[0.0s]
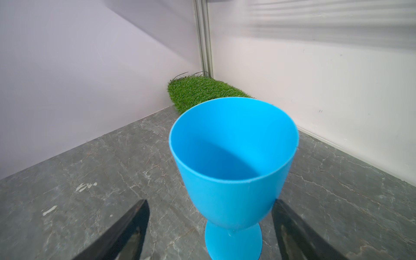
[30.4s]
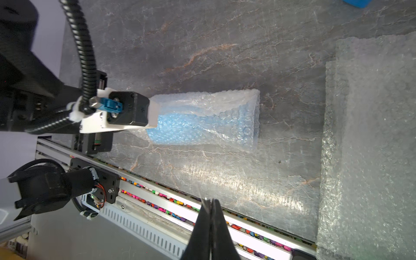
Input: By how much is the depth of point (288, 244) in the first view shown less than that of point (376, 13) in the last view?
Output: 13.8 centimeters
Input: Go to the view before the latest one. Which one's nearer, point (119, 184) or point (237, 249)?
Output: point (237, 249)
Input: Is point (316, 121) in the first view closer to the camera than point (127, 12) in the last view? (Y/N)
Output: Y
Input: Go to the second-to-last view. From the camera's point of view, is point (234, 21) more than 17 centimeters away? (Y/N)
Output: Y
